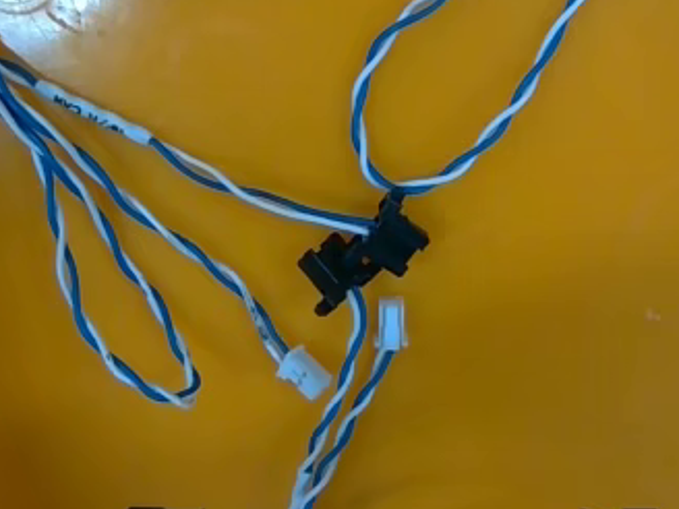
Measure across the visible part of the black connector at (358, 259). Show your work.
Actual span: about 1.9 cm
Opposite edges: (317, 289), (410, 223)
Span in pixels = sqrt((410 - 317)^2 + (289 - 223)^2) = 114 px
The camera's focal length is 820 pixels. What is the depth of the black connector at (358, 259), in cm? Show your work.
Distance from the camera = focal length * actual span / span in pixels = 820 * 1.9 / 114 = 13.7 cm
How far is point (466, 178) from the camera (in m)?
0.140
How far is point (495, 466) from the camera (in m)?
0.152
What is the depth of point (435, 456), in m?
0.152
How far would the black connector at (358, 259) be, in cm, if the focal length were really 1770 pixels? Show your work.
Distance from the camera = focal length * actual span / span in pixels = 1770 * 1.9 / 114 = 29.5 cm
